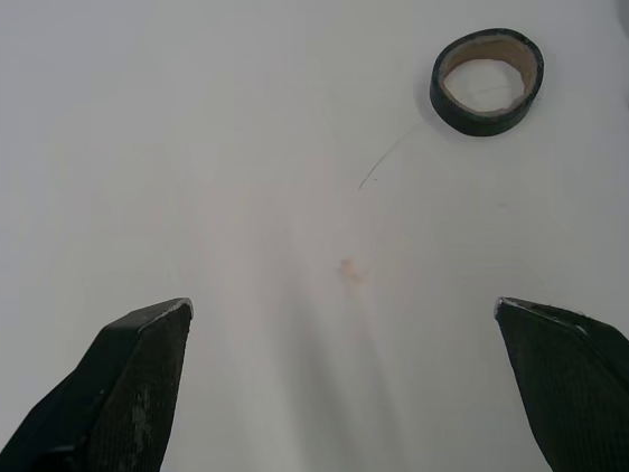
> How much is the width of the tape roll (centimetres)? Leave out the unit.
4.2
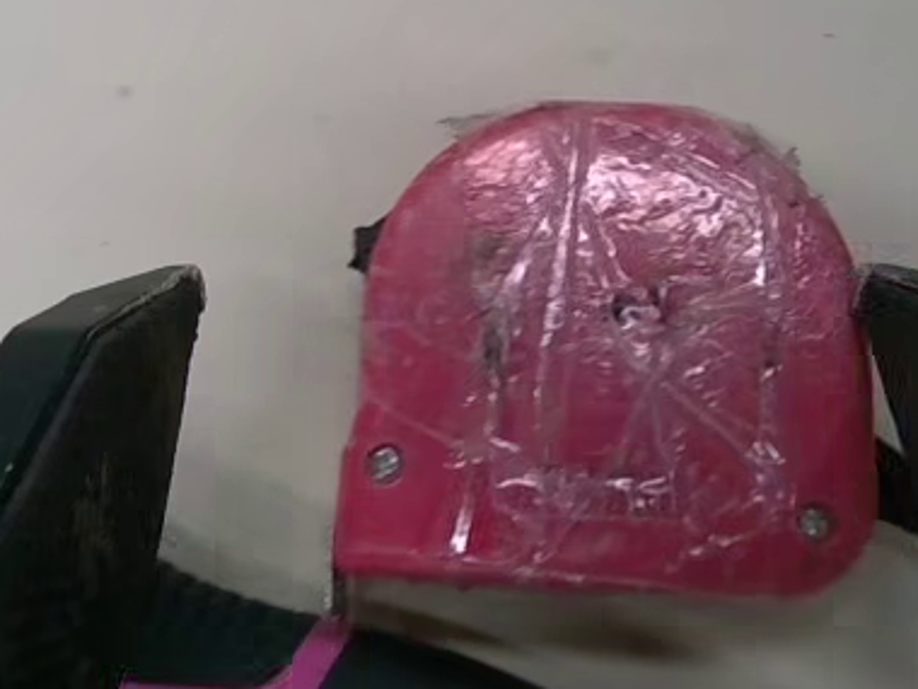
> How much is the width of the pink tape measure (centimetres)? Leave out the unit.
5.3
